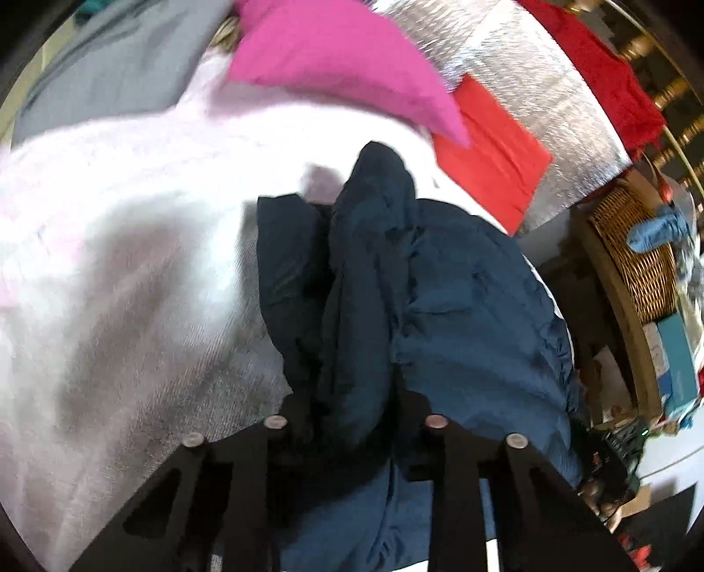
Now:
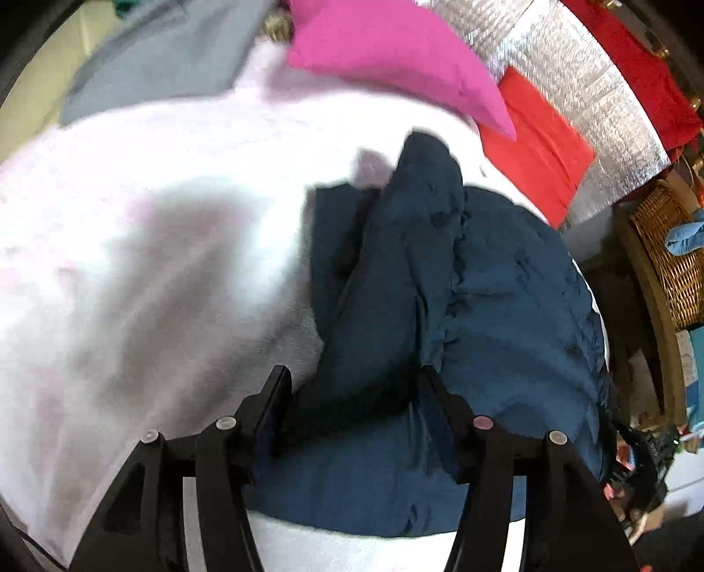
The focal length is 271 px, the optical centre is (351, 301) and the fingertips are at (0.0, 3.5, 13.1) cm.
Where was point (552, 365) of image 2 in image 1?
[516, 379]
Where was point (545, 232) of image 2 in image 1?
[502, 242]
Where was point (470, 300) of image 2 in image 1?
[422, 320]
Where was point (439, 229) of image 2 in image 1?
[394, 245]
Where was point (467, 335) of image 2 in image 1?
[422, 357]
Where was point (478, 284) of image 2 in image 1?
[432, 302]
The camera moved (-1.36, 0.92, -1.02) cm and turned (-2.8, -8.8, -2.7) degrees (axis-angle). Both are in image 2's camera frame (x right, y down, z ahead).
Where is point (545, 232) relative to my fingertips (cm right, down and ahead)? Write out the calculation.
Same point in image 1: (502, 242)
Lens distortion: too large to triangulate
Depth ≈ 23.1 cm
Right of the camera ≈ 21.0 cm
Down from the camera ≈ -7.5 cm
Offset = (right, down, depth) - fingertips = (21.0, -7.5, 23.1) - (0.0, 3.5, 13.1) = (21.0, -11.0, 10.0) cm
Would closing now pinch that exact spot? no
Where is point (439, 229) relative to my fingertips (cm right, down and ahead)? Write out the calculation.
Same point in image 1: (394, 245)
Lens distortion: too large to triangulate
Depth ≈ 17.0 cm
Right of the camera ≈ 5.9 cm
Down from the camera ≈ -4.8 cm
Offset = (right, down, depth) - fingertips = (5.9, -4.8, 17.0) - (0.0, 3.5, 13.1) = (5.9, -8.3, 3.9) cm
Would closing now pinch that exact spot? no
